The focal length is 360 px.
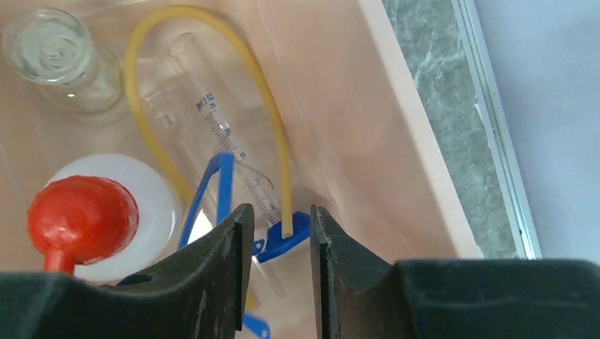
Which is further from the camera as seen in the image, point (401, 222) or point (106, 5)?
point (106, 5)

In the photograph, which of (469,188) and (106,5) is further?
(469,188)

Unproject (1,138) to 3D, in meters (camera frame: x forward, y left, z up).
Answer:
(0.203, 0.170, 0.018)

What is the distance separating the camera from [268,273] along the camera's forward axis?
0.890 feet

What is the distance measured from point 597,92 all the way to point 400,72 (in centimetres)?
24.1

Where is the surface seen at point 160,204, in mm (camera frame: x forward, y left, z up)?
(170, 66, -17)

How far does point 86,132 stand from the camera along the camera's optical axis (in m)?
0.251

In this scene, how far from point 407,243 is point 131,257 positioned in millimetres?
137

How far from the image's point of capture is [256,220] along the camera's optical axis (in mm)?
270

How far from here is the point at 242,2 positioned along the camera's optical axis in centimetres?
25.9

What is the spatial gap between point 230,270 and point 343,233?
0.114ft

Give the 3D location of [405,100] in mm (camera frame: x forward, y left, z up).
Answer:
(155, -45, 29)

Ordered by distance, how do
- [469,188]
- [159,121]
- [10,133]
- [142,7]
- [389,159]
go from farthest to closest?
[469,188]
[159,121]
[142,7]
[10,133]
[389,159]

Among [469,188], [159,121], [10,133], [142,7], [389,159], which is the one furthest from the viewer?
[469,188]

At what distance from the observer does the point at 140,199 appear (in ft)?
0.514

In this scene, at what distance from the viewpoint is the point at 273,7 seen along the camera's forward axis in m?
0.236

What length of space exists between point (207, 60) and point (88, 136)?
101 mm

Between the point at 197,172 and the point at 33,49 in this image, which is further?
the point at 197,172

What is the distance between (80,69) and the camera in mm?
179

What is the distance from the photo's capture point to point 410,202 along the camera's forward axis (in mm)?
177

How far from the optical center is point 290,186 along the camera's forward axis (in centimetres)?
27.1

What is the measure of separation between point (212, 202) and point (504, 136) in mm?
288

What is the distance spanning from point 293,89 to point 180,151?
9.4 centimetres
